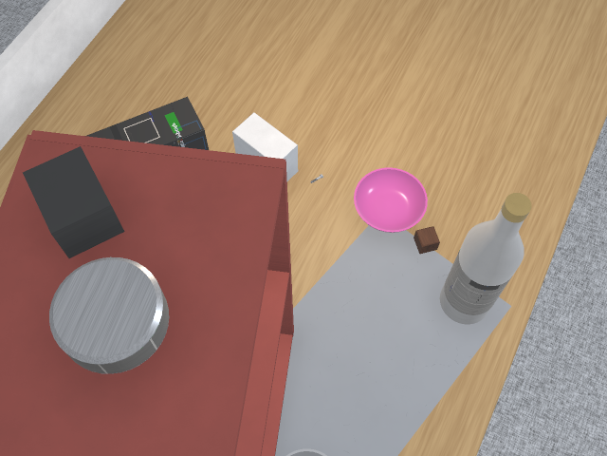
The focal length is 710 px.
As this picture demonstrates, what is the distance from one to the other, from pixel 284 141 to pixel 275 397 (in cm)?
39.0

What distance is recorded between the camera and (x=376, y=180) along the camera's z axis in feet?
3.762

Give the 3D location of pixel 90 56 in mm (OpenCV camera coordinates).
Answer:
(-387, -311, 1284)

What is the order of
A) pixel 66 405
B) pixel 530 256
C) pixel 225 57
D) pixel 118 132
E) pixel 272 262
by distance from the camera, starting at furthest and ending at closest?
pixel 225 57 > pixel 530 256 > pixel 118 132 > pixel 272 262 > pixel 66 405

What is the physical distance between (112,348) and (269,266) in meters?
0.325

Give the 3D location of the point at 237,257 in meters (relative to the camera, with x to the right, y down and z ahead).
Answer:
(-0.054, 0.025, 0.584)

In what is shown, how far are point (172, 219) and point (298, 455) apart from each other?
0.430 m

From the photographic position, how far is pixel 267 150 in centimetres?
109.6

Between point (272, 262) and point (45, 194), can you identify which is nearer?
point (45, 194)

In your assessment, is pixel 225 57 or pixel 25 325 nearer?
pixel 25 325

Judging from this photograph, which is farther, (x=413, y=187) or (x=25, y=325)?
(x=413, y=187)

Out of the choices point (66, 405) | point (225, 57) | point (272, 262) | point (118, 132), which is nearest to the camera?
point (66, 405)

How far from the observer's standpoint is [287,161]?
3.644 ft

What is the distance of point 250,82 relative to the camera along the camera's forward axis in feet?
4.122

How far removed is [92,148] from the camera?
63.3 cm

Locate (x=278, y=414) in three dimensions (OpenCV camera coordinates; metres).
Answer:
(-0.035, 0.259, 0.982)

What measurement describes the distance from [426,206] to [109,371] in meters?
0.684

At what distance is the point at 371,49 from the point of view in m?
1.289

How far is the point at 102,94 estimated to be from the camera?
49.02 inches

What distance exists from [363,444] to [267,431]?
0.133m

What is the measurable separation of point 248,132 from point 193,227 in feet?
1.758

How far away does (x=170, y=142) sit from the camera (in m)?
0.975

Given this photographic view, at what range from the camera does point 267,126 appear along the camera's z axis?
3.661 feet
